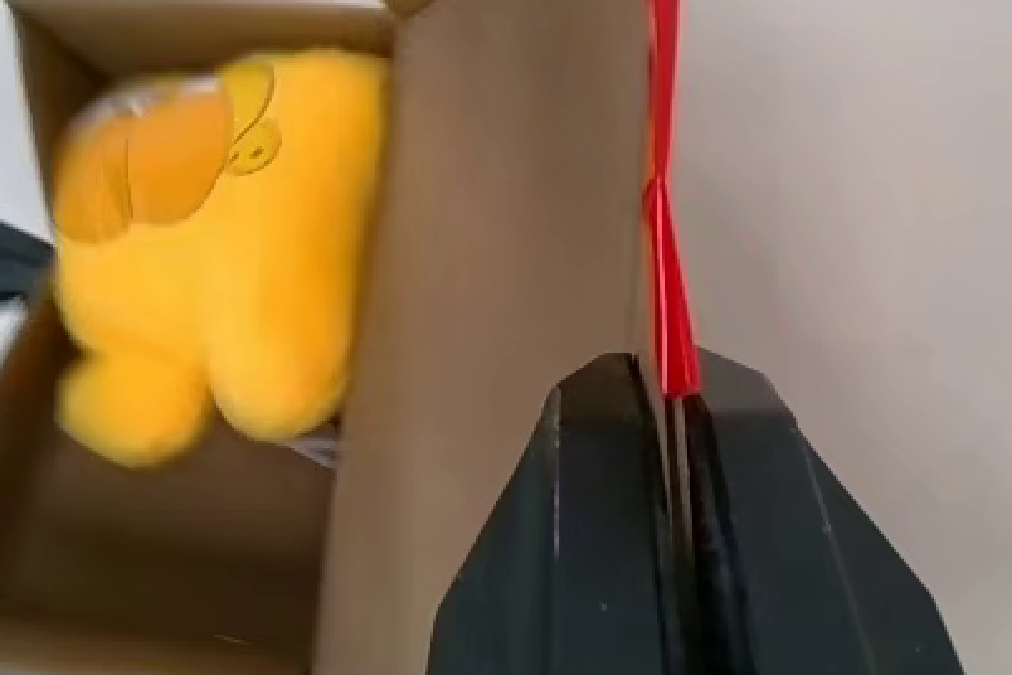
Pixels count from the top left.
Measured side to side, is the plush larger than 3 centimetres? (yes/no) -> Yes.
How far from the camera would you say the plush is? -> Around 20.9 centimetres.
